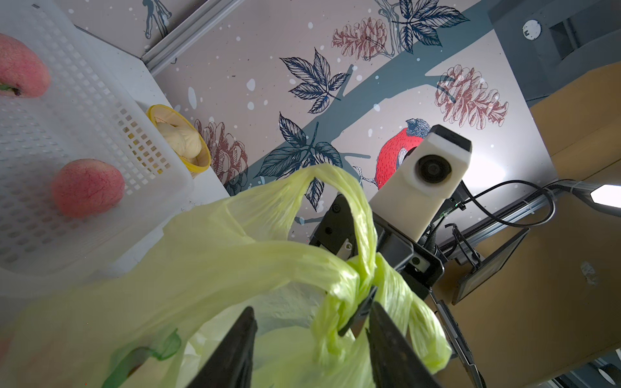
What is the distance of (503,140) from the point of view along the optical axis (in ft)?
2.293

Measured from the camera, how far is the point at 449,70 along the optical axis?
0.674 meters

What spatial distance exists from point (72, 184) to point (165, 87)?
61.3 cm

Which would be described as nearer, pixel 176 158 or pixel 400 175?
pixel 400 175

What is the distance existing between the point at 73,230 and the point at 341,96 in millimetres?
673

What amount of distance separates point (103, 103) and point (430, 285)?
1.548 ft

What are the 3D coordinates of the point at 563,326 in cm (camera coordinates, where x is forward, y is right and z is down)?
(81.2, 95.1, 47.7)

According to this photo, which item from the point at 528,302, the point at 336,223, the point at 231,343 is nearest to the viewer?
the point at 231,343

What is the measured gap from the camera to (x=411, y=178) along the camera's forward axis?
0.155 meters

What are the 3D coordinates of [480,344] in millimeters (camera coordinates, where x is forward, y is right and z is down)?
(849, 667, 564)

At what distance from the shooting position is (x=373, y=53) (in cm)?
67.8

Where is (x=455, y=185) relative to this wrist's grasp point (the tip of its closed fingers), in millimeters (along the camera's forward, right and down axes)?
(49, 97, -53)

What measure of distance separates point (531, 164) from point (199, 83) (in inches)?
43.88

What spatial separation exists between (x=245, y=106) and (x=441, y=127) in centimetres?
68.3

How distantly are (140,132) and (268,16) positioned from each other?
1.816 ft

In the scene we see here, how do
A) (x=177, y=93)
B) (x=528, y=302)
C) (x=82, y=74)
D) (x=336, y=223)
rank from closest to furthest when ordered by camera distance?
(x=336, y=223), (x=82, y=74), (x=177, y=93), (x=528, y=302)

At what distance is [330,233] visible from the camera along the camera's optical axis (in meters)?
0.200

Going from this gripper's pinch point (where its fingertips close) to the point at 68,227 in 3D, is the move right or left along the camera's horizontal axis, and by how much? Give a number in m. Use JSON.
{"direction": "left", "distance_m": 0.294}

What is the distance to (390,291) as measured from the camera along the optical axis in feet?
0.372

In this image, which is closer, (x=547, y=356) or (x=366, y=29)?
(x=366, y=29)

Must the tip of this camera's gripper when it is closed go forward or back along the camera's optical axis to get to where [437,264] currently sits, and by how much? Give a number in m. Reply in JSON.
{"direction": "forward", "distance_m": 0.082}

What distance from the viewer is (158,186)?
0.353m

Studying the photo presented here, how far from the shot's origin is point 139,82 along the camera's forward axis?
1.892 ft

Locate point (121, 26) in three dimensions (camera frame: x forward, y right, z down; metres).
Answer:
(0.581, -0.502, -0.407)

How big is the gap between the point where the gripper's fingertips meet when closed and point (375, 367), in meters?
0.032

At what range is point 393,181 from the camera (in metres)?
0.175

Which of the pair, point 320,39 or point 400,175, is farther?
point 320,39
